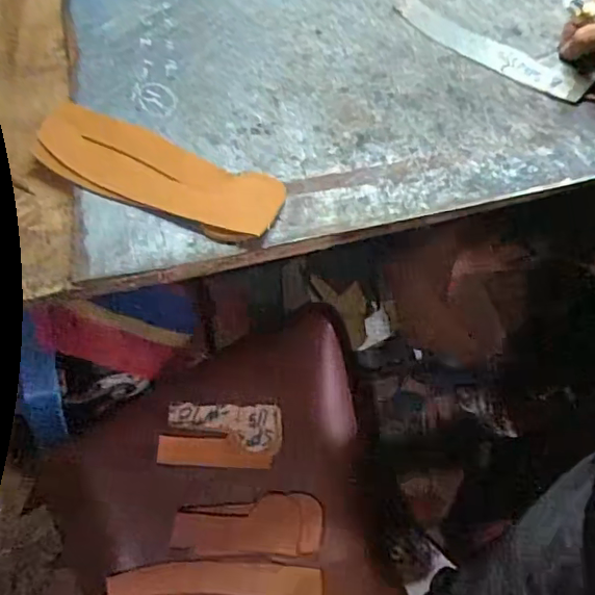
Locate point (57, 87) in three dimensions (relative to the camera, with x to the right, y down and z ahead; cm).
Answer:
(-22.0, -19.2, 53.6)

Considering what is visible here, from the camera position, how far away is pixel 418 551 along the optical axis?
1106 mm

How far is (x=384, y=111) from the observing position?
1.745 feet

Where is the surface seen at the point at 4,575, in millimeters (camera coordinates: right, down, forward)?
(-542, 515, 1084)

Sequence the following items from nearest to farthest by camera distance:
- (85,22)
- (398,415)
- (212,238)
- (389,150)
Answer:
(212,238) < (389,150) < (85,22) < (398,415)

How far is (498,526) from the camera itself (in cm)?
114.2

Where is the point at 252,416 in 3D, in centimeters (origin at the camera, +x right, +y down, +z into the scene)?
(-5.2, 13.6, 66.8)

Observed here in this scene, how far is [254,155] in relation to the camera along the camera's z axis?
1.636 ft

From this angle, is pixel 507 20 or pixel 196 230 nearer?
pixel 196 230

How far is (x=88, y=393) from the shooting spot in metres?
0.700

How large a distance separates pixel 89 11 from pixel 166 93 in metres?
0.147

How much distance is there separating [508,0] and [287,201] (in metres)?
0.366

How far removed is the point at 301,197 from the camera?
0.474 m

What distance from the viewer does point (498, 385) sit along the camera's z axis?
123.4 centimetres

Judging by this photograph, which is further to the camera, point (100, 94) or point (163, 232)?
point (100, 94)

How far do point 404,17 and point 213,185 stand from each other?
0.287 m

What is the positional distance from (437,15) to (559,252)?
522 mm

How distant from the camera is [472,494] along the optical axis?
1.192 metres

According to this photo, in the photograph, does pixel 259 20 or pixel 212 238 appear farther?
pixel 259 20

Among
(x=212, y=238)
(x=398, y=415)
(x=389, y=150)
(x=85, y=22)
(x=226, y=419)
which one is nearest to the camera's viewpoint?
(x=212, y=238)

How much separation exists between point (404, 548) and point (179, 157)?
0.911 m

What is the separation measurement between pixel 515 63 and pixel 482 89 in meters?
0.047

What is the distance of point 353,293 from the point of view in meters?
0.985
